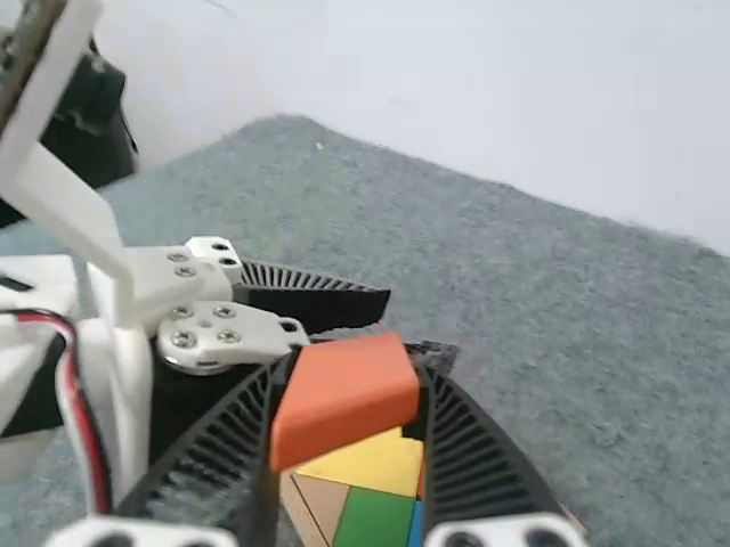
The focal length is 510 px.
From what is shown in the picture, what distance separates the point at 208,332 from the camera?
137mm

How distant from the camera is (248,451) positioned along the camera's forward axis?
0.092 meters

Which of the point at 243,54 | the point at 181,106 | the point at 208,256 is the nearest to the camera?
the point at 208,256

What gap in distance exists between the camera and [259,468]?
0.291 ft

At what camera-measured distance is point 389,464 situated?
0.923 ft

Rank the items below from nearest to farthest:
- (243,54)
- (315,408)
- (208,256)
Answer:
(315,408) → (208,256) → (243,54)

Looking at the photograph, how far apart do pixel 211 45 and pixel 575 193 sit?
0.546 meters

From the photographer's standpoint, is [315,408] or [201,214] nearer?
[315,408]

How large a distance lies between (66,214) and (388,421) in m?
0.083

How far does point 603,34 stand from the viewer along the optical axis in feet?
1.305

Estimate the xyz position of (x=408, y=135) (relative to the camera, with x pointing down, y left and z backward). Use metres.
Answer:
(-0.157, -0.036, -0.577)

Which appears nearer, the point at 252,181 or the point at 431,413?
the point at 431,413

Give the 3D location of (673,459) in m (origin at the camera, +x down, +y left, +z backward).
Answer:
(0.102, -0.163, -0.284)

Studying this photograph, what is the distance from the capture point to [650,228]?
0.449 meters

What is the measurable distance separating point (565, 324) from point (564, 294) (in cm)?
3.3

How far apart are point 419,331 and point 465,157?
0.807ft

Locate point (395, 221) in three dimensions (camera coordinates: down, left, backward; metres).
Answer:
(-0.049, -0.017, -0.480)

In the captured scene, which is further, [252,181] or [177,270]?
[252,181]

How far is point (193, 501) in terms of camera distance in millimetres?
80

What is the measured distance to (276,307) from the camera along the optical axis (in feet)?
0.580

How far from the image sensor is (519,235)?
0.451m

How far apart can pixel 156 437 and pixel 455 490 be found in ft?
0.282

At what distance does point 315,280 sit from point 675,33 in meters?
0.342
